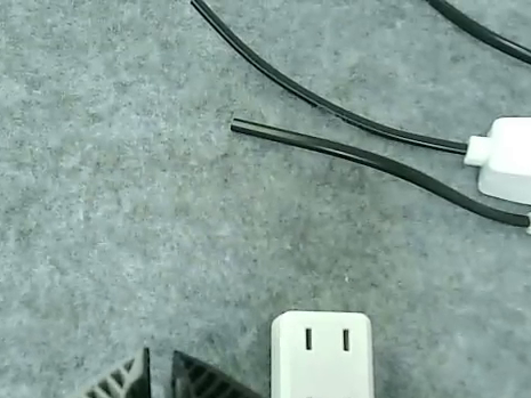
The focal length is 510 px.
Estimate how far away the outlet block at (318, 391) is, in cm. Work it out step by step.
Physical span ≈ 3.2 cm
Edges: (271, 391), (373, 391)
Span in the image = 373 − 271 = 102 px
Distance = focal length × physical span / span in the image = 510 × 3.2 / 102 = 16.0 cm
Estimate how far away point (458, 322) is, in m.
0.195
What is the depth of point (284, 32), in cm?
23.2
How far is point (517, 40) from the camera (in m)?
0.242
